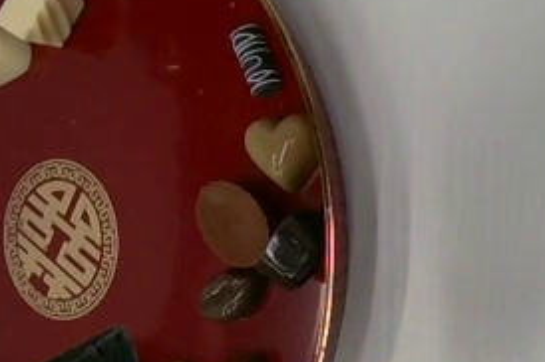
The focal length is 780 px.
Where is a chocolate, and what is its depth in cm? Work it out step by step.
Position in the image: (233, 295)
Edge pixels: (201, 296), (263, 296)
Size in the image = 263 - 201 = 62 px
Actual size ≈ 2.4 cm
Distance = focal length * actual size / size in the image = 780 * 2.4 / 62 = 30.2 cm
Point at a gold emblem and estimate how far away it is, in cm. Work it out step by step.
Position in the image: (56, 221)
Edge pixels: (60, 160), (60, 319)
Size in the image = 319 - 160 = 159 px
Actual size ≈ 6.9 cm
Distance = focal length * actual size / size in the image = 780 * 6.9 / 159 = 33.8 cm
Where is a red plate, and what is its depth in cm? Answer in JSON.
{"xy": [142, 108], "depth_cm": 31.4}
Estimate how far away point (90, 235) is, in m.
0.330
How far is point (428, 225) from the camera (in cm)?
26.6
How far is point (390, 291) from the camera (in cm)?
27.3
